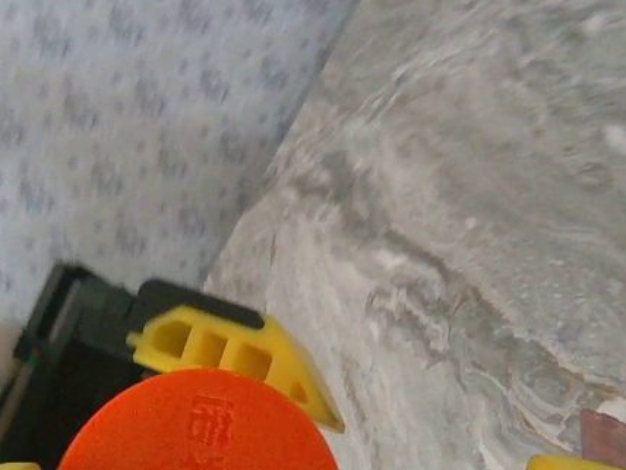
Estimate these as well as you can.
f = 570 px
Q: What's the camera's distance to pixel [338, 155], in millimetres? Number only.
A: 636
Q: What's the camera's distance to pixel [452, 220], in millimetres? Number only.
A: 466
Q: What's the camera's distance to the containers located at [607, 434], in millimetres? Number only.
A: 269
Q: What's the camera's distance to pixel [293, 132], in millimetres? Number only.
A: 743
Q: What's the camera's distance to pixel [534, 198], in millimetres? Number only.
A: 417
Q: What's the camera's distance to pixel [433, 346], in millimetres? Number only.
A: 426
